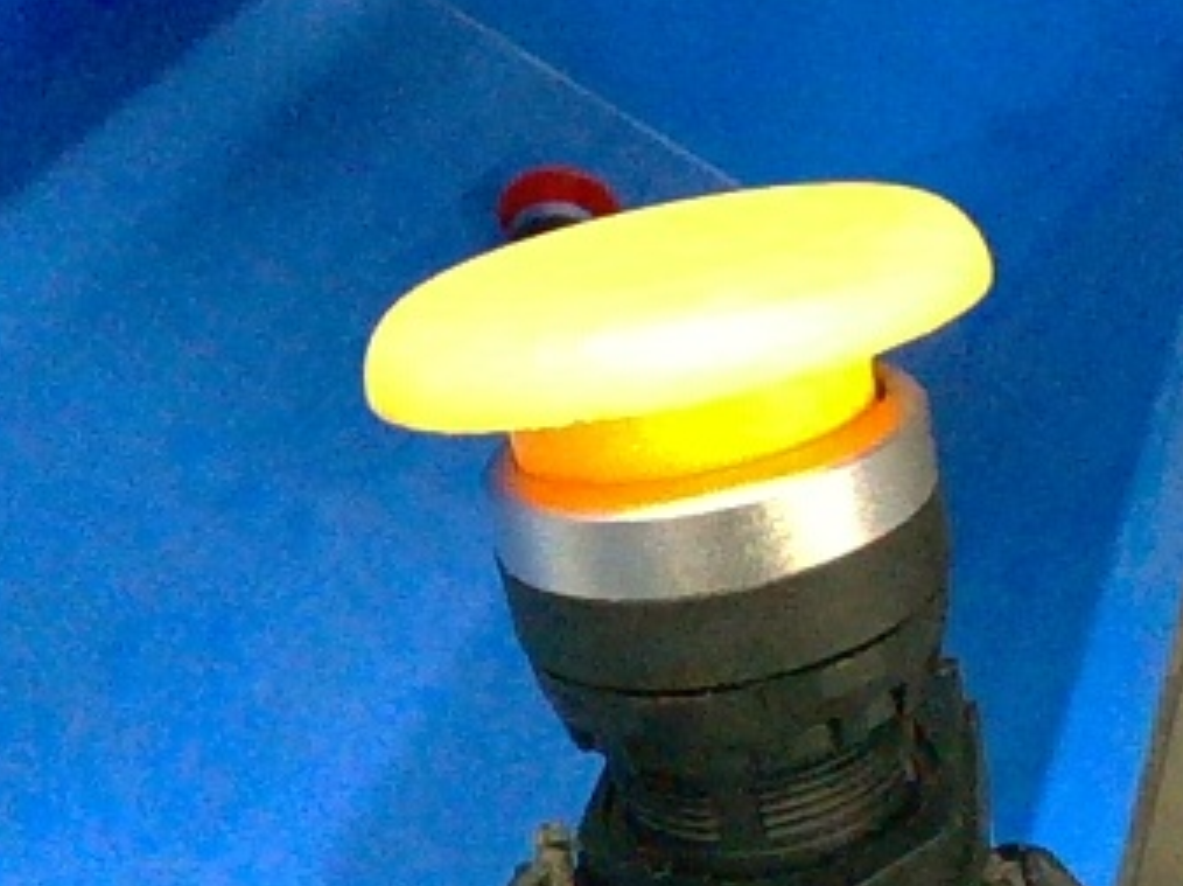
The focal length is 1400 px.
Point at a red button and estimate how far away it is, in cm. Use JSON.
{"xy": [554, 197], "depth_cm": 47.1}
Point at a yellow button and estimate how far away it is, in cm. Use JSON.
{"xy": [694, 334], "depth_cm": 7.8}
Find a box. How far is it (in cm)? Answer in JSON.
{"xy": [85, 618], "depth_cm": 36.0}
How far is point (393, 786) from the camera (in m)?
0.36
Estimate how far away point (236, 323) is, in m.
0.42
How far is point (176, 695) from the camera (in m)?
0.36
